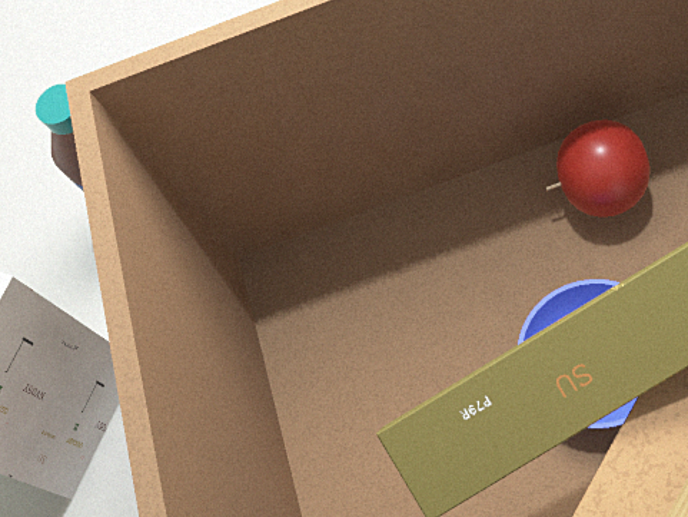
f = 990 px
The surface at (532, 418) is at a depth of 45.7 cm.
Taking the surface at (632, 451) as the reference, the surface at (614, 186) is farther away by 16.5 cm.
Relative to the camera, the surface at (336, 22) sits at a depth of 53.9 cm.
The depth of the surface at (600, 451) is 60.2 cm.
